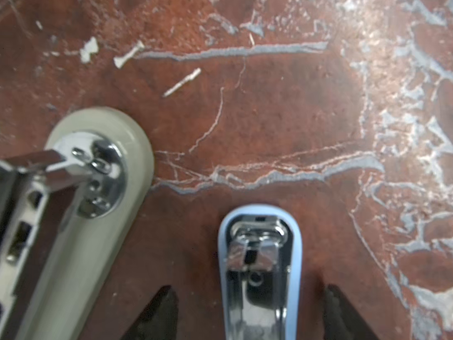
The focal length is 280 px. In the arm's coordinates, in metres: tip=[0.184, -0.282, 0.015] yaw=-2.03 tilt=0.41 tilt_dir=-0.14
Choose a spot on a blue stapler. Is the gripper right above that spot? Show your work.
Blue stapler: pixel (257, 323)
Spot straight below the gripper: (248, 302)
Error right in the picture ≈ 0.004 m
Error up in the picture ≈ -0.001 m
Picture right, in the arm's axes = (cos(yaw), sin(yaw)) = (cos(-2.03), sin(-2.03)) = (-0.443, -0.896)
Picture up, in the arm's axes = (-sin(yaw), cos(yaw)) = (0.896, -0.443)
Move = error right × picture right + error up × picture up = 0.004 × (-0.443, -0.896) + (-0.001) × (0.896, -0.443) = (-0.003, -0.003) m
Target = tip + move = (0.184, -0.282) + (-0.003, -0.003) = (0.181, -0.285) m
Length of the move = √((-0.003)² + (-0.003)²) = 0.004 m
Lined up (within 0.02 m)? 0.004 < 0.02, so yes
